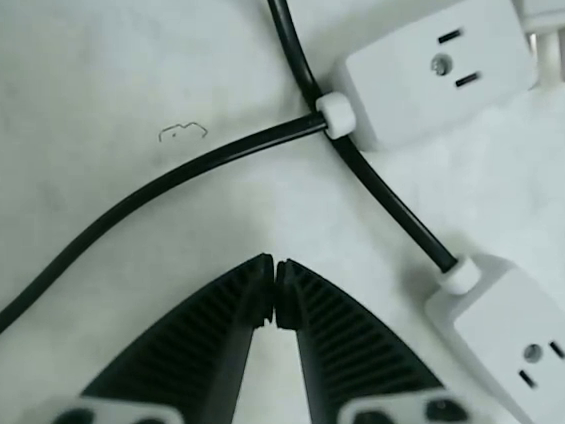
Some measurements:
Query: How far off is the point at column 50, row 214 from the point at column 369, row 134 (mm)? Reply in plain English.
Result: Around 95 millimetres, point to point.
Query: How far off is the point at column 98, row 317 from the point at column 122, row 68 (mm)? Reply in plain English.
Result: Around 75 millimetres, point to point.
Query: How far off is the point at column 343, row 363 from the point at column 91, row 74 (mm)? Reply in plain English.
Result: Around 106 millimetres, point to point.
Query: At what distance from the camera does the point at column 91, row 74 appear (mm)? Reply in plain English.
Result: 132 millimetres from the camera.
Query: Order the point at column 343, row 363 and the point at column 98, row 317 by distance to the camera: which is closest? Reply in plain English.
Result: It looks like the point at column 343, row 363 is nearer.
Query: Give the depth of the point at column 369, row 134 relative to the camera. [mm] Reply in plain English.
Result: Looks like 121 millimetres.
Query: Give me the depth of the point at column 122, row 68. [mm] Reply in plain English.
Result: Close to 132 millimetres.
